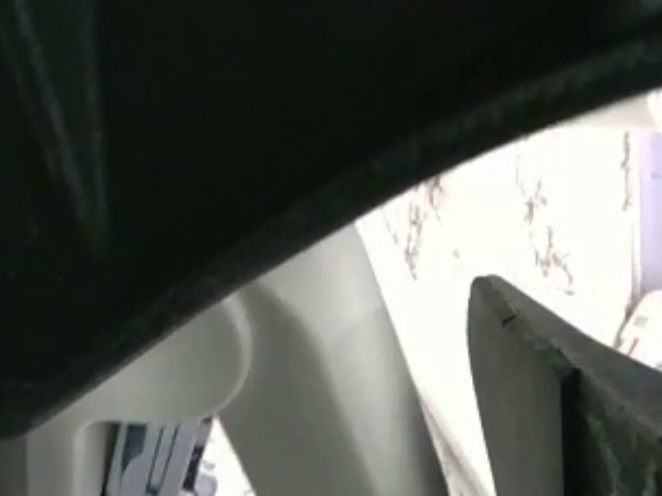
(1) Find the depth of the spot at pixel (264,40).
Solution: 2.3 in
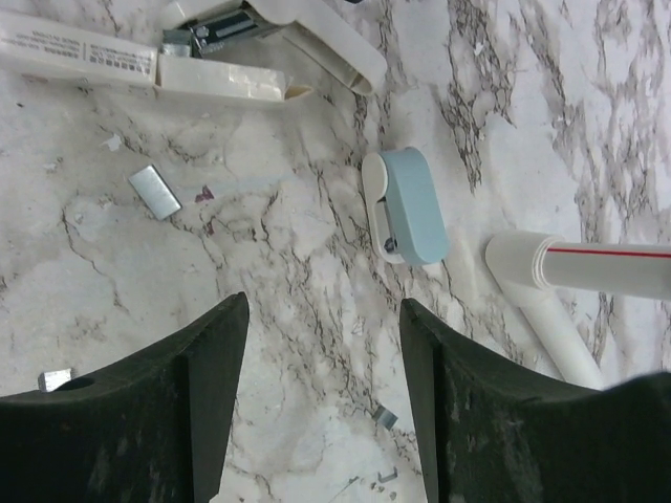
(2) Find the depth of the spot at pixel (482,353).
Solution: 3.6 in
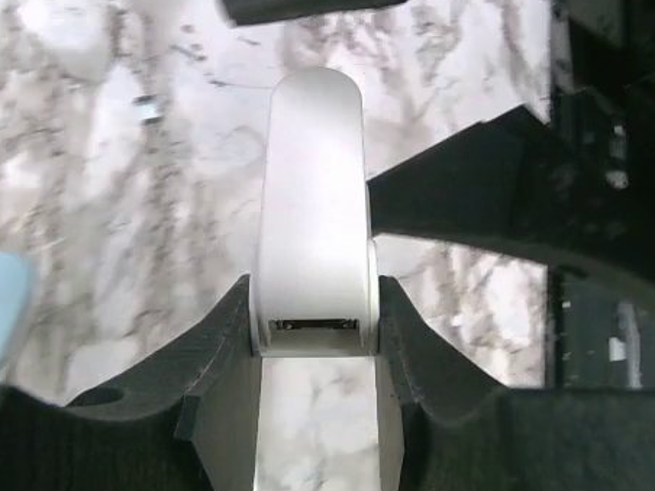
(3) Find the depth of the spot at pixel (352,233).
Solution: 4.5 in
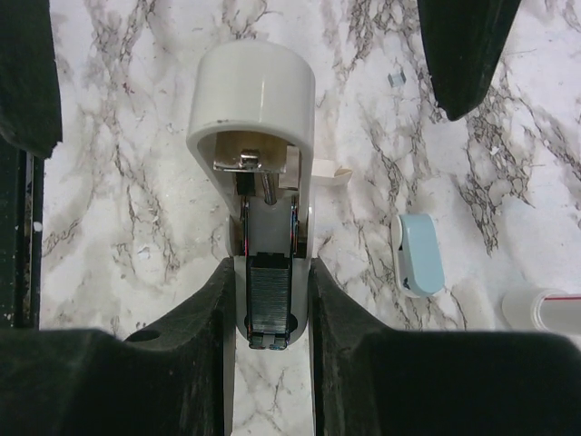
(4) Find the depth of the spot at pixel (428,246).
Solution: 10.2 in
